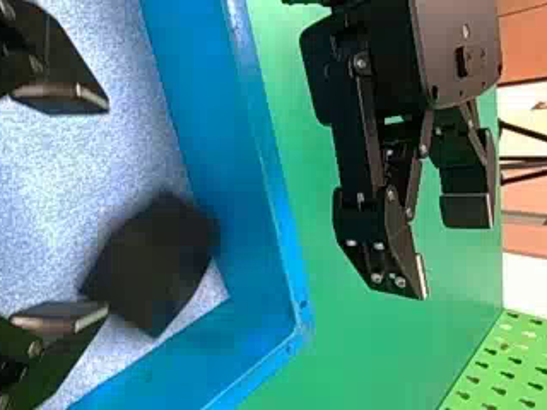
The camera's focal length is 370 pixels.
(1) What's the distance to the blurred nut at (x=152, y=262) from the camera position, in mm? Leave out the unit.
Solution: 284
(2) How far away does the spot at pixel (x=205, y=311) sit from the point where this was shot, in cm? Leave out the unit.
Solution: 33.1
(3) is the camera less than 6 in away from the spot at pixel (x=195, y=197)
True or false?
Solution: False
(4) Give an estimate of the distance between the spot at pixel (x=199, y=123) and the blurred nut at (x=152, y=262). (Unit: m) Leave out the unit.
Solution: 0.112
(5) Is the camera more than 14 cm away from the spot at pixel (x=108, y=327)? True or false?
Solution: True
